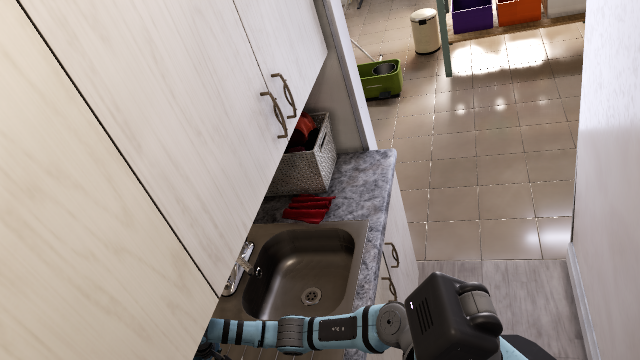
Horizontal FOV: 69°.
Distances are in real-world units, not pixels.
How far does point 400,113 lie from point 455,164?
2.793 feet

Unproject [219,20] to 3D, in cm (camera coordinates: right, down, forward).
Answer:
(-22.1, -35.0, 101.8)

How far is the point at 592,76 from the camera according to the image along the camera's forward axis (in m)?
1.553

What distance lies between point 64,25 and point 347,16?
5654 millimetres

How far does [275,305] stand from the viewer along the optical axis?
5.538 ft

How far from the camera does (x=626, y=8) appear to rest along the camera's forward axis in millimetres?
1137

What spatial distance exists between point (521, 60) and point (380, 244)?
10.083 ft

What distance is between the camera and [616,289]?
1.476 meters

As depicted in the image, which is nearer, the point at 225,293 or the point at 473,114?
the point at 225,293

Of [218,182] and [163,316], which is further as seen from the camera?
[218,182]

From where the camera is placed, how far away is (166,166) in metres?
0.815

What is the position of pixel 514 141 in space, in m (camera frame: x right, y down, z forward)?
(1.337, -0.265, 3.186)

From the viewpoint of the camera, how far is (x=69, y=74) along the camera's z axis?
637 millimetres

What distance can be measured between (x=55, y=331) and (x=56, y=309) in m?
0.027

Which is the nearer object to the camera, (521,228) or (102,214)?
(102,214)

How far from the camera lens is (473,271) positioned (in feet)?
8.125

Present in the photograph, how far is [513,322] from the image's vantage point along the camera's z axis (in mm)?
2198

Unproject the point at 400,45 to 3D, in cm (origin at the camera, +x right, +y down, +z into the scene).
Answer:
(84.0, -140.4, 484.0)

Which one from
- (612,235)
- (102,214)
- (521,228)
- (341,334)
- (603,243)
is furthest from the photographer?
(521,228)

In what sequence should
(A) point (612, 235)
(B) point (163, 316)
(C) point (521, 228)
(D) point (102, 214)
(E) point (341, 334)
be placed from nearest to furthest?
1. (D) point (102, 214)
2. (B) point (163, 316)
3. (E) point (341, 334)
4. (A) point (612, 235)
5. (C) point (521, 228)

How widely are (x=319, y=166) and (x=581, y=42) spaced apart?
3.258m

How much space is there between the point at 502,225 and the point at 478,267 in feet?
1.096

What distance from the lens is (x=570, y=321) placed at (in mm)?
2126
